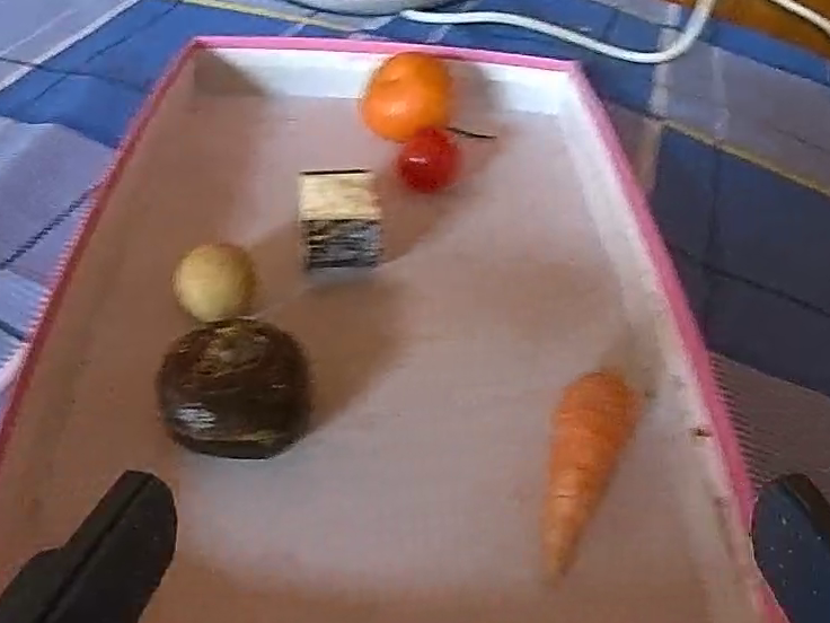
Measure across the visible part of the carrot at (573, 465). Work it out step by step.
True size ≈ 5.0 cm
Endpoints: (540, 537), (618, 373)
Size in the image = sqrt((618 - 540)^2 + (537 - 373)^2) = 182 px
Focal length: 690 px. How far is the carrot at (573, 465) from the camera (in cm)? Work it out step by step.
Depth = focal length * true size / size in the image = 690 * 5.0 / 182 = 19.0 cm
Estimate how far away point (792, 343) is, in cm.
24.7
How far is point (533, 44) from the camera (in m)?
0.39
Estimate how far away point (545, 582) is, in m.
0.16
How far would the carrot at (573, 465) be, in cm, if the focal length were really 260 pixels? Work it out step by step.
Depth = focal length * true size / size in the image = 260 * 5.0 / 182 = 7.1 cm
